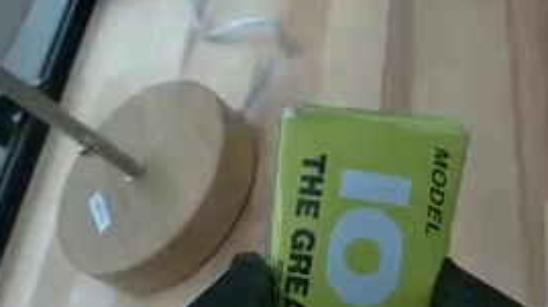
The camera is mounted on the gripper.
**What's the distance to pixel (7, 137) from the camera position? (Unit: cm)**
About 59.3 centimeters.

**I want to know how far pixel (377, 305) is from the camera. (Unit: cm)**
About 9.5 centimeters.

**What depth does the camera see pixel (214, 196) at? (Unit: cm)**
About 38.4 centimeters.

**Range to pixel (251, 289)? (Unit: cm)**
About 9.2 centimeters.

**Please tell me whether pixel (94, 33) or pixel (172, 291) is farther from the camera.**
Pixel (94, 33).

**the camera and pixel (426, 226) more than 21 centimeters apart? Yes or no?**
No.

